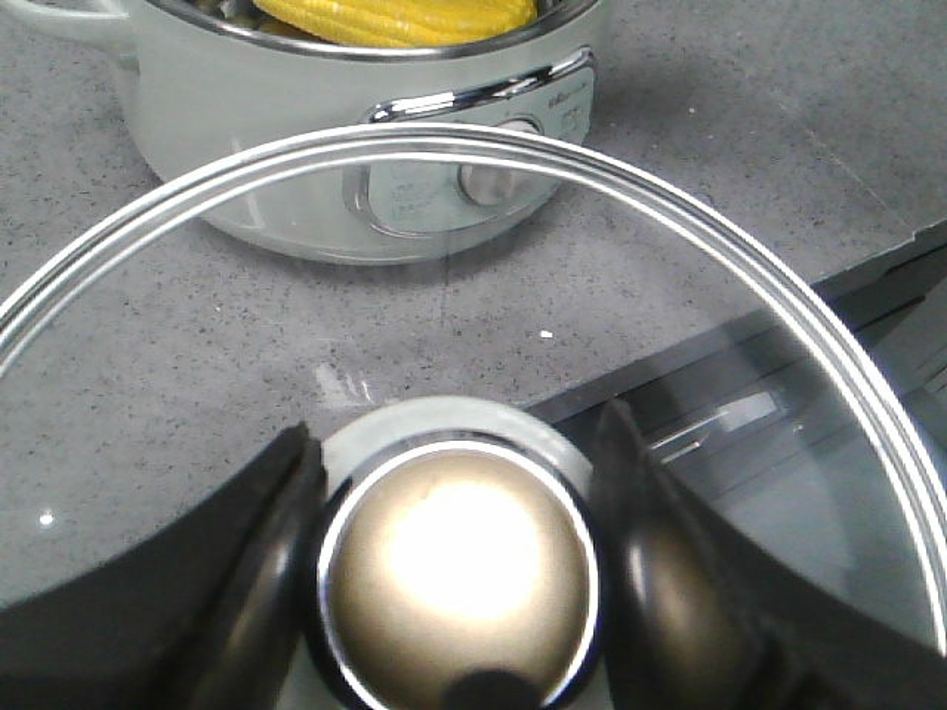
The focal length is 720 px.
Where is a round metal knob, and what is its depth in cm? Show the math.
Location: (459, 573)
Opposite edges: (320, 585), (594, 563)
Span in the image = √((594 - 320)² + (585 - 563)²) = 275 px
Real span ≈ 3.8 cm
Distance from the camera = focal length · real span / span in the image = 720 · 3.8 / 275 = 9.9 cm
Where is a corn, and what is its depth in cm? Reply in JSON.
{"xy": [379, 25], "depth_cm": 36.4}
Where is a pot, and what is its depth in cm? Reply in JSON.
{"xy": [212, 88], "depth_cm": 28.0}
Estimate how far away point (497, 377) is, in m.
0.346
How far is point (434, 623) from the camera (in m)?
0.096
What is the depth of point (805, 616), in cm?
7.2
